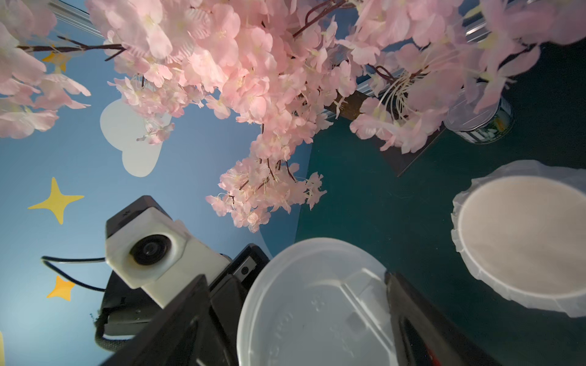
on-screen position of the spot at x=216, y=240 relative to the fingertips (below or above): above
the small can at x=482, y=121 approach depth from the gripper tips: 9.7 inches
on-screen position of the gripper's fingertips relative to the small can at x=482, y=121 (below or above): below
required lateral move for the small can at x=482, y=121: right
